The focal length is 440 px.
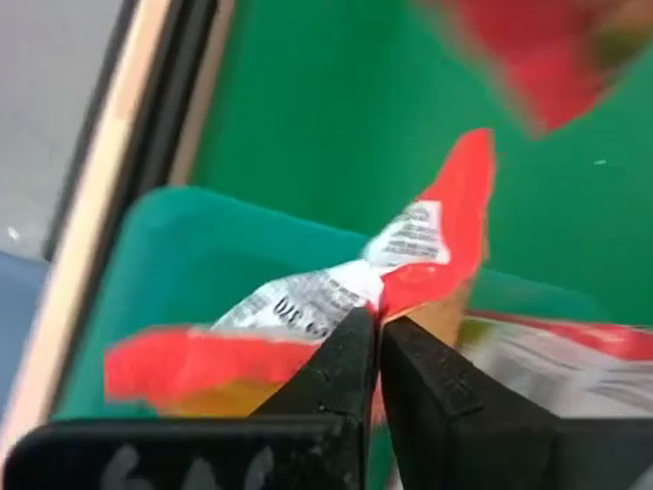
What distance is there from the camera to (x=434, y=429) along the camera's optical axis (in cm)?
6.3

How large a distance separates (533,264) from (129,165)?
217 mm

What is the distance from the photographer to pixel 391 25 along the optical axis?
26.3 cm

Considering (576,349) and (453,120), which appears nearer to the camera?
(576,349)

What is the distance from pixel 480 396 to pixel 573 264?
215 mm

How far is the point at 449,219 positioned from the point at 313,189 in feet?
0.426

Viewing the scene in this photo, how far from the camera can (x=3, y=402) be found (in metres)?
0.946

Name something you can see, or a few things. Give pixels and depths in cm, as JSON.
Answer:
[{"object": "red packet", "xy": [448, 232], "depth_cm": 11.3}]

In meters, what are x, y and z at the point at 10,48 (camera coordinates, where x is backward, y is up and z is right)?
(-1.097, 0.485, -0.780)

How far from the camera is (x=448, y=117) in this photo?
254 mm

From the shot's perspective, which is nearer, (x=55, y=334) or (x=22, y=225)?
(x=55, y=334)

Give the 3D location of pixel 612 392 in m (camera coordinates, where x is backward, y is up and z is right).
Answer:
(-0.133, -0.046, 0.089)

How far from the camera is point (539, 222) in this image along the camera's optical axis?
24.6 cm

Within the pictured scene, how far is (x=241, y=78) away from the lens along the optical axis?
9.66 inches

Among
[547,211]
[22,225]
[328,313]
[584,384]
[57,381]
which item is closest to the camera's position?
[328,313]

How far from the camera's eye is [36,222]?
1.025 meters

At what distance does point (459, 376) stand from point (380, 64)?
226 millimetres

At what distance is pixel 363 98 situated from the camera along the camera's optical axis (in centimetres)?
25.1
